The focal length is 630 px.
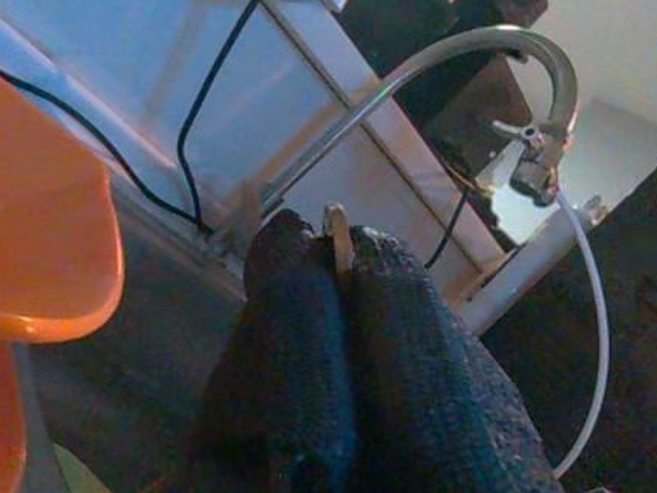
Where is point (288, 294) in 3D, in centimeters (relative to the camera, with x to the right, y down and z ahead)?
(-0.4, 0.5, 7.0)

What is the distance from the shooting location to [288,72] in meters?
0.579

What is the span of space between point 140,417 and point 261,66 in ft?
1.135

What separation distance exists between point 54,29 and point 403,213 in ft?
1.420

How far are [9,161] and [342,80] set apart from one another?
1.317 ft

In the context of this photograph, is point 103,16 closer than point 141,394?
Yes

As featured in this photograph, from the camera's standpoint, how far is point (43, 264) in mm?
190

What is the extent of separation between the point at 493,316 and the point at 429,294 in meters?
0.674

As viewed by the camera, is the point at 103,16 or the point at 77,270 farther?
the point at 103,16

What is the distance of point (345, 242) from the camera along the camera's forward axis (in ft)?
0.278

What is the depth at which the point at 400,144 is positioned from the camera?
652 mm

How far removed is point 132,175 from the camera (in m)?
0.539

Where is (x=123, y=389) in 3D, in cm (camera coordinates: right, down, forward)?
(-18.5, 13.0, 55.6)

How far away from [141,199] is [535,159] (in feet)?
1.068

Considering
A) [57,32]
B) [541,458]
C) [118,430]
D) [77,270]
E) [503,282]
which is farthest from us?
[503,282]

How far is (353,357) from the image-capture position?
69mm

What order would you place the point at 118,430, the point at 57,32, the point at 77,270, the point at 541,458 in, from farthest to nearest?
the point at 118,430
the point at 57,32
the point at 77,270
the point at 541,458

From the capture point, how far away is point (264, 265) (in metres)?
0.081

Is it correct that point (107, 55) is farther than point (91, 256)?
Yes

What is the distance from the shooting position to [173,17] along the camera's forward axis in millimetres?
505

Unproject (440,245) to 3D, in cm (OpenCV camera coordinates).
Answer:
(12.7, -0.1, 71.6)

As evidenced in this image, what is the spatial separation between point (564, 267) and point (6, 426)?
643 millimetres

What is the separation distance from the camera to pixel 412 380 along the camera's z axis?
6.3 cm
